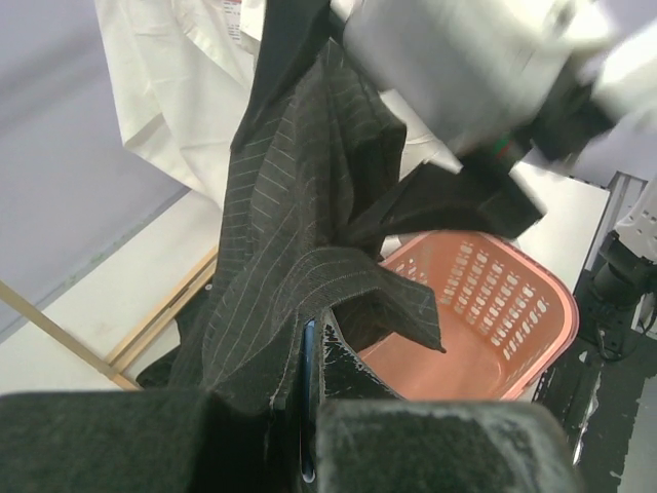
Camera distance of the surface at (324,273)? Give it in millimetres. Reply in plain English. From the lens, the surface at (324,273) is about 193 millimetres away.
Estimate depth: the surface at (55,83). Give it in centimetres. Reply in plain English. The camera is separated from the surface at (55,83) by 57.5 centimetres.
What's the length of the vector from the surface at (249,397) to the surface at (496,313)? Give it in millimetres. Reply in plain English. A string stretched from the surface at (249,397) to the surface at (496,313) would measure 512 millimetres.
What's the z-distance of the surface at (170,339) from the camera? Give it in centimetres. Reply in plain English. Looking through the camera, the surface at (170,339) is about 60.4 centimetres away.
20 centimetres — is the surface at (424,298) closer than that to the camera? Nope.
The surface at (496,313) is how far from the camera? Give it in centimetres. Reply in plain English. The distance from the camera to the surface at (496,313) is 52.4 centimetres.
